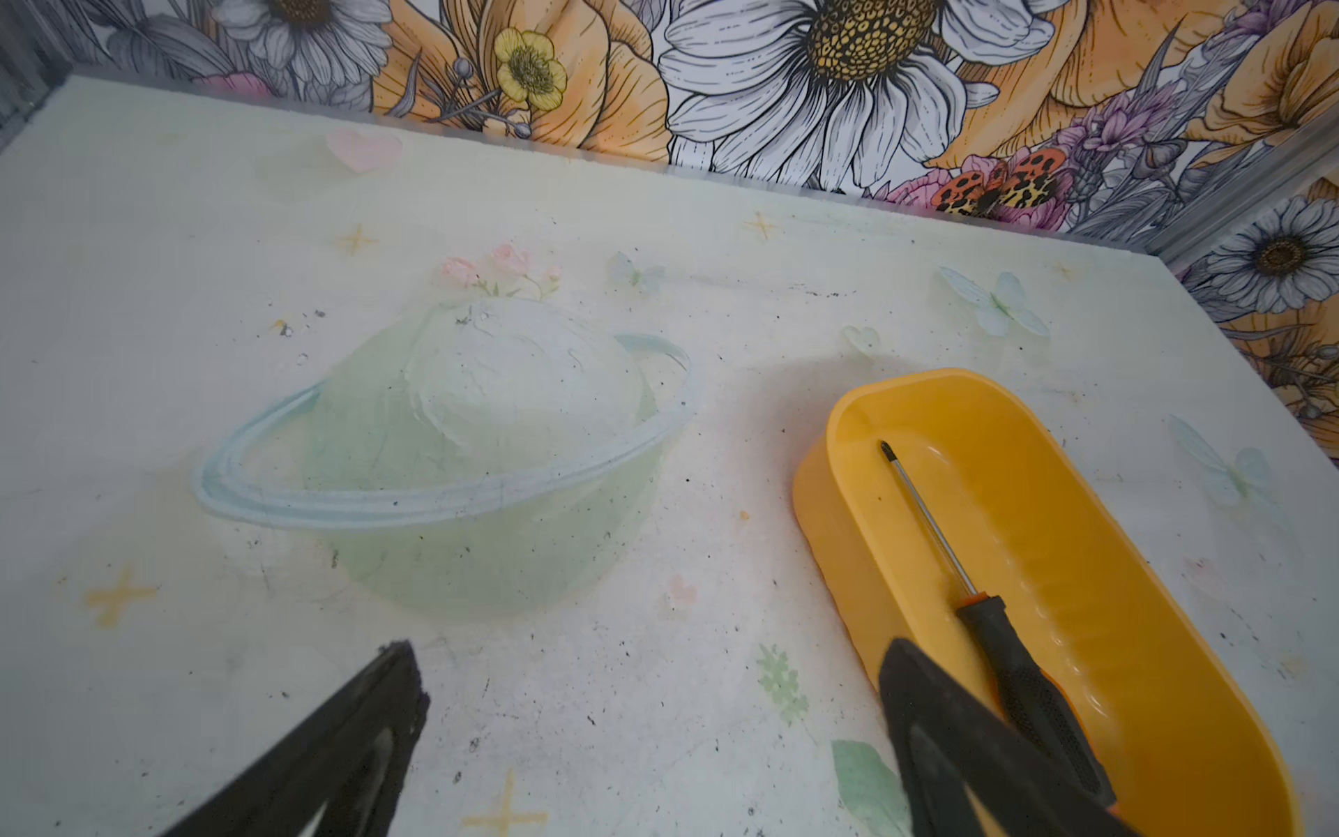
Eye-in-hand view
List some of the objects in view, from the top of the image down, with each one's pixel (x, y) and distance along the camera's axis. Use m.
1. black screwdriver: [1036, 706]; 0.247 m
2. yellow plastic bin: [1183, 751]; 0.245 m

